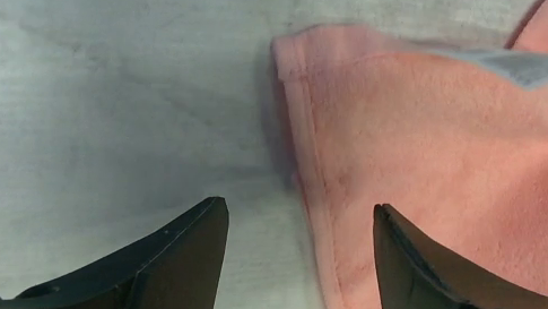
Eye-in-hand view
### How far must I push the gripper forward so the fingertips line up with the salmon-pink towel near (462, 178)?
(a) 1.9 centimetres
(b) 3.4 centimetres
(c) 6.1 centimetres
(b)

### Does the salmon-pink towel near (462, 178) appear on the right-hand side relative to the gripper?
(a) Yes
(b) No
(a)

